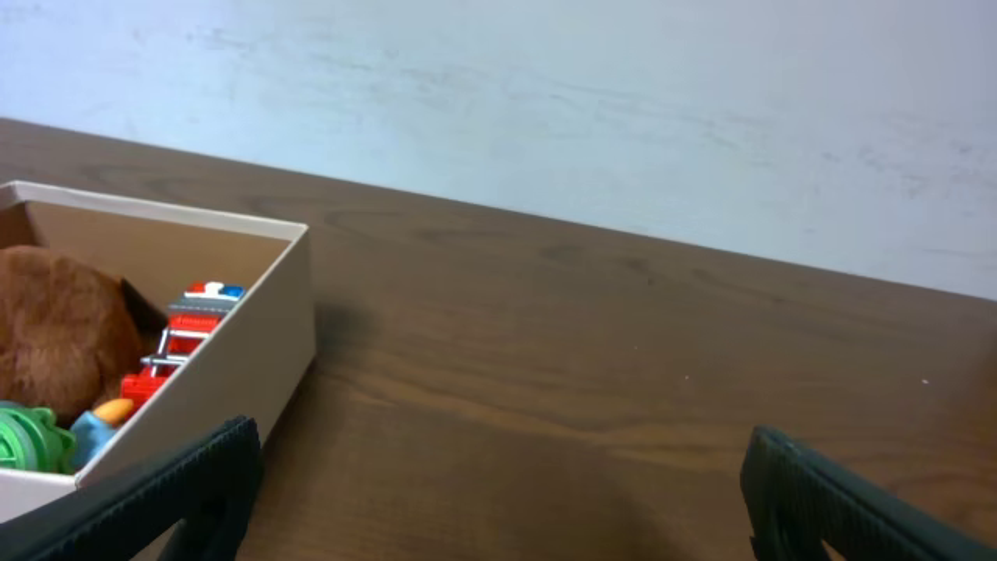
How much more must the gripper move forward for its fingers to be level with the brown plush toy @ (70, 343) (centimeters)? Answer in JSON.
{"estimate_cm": 14.1}
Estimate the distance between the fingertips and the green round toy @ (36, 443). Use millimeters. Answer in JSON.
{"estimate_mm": 198}
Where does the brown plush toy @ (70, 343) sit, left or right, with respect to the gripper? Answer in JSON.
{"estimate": "left"}
